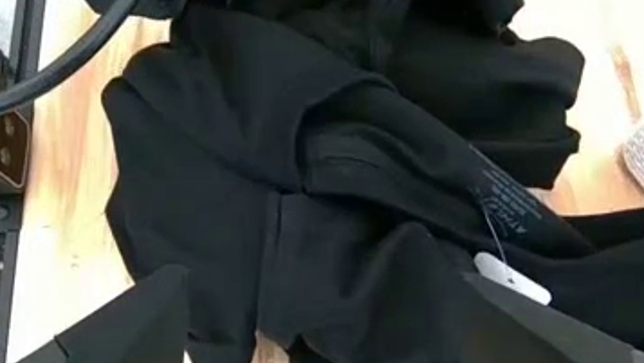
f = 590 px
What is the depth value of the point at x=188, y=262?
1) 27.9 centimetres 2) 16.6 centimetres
1)
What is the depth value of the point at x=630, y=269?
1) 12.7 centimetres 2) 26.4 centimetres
2)
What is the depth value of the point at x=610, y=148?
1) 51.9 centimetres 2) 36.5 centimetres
2)
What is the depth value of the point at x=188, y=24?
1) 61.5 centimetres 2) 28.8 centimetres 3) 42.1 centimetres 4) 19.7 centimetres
2)
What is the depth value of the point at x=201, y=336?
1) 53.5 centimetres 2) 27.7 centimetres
2)
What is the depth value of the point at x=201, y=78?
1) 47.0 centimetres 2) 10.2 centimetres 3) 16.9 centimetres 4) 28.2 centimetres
4)
